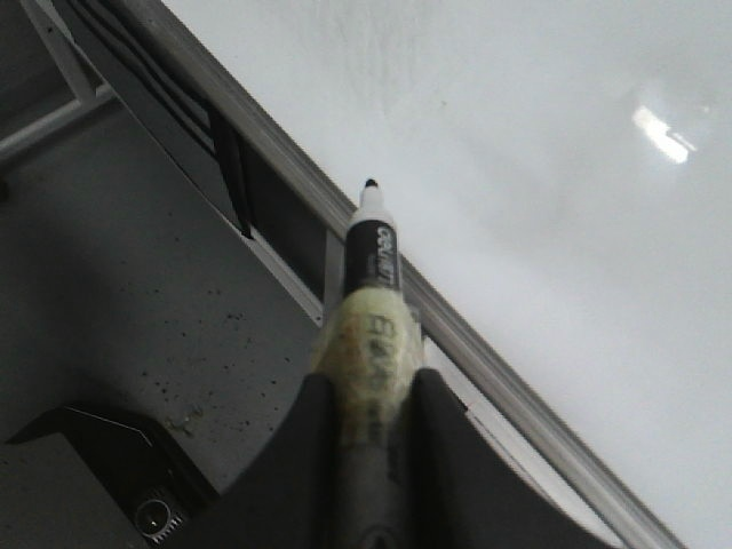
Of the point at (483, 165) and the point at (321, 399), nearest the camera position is the point at (321, 399).
